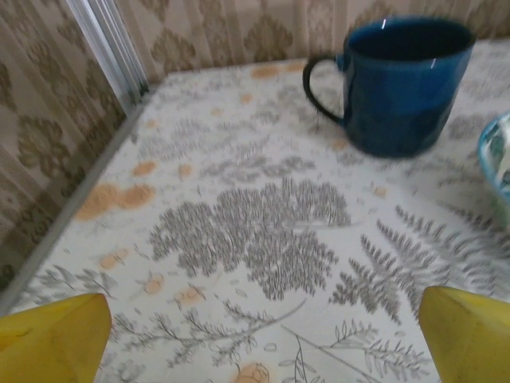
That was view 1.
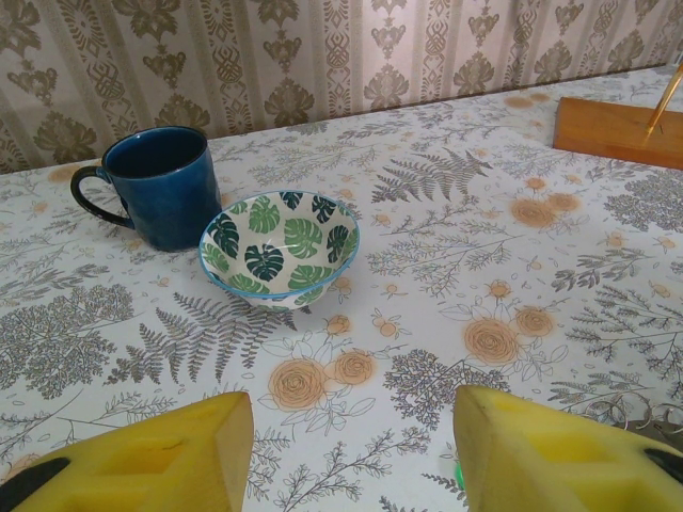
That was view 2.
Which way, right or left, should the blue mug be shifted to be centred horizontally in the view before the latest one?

left

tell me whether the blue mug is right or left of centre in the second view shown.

left

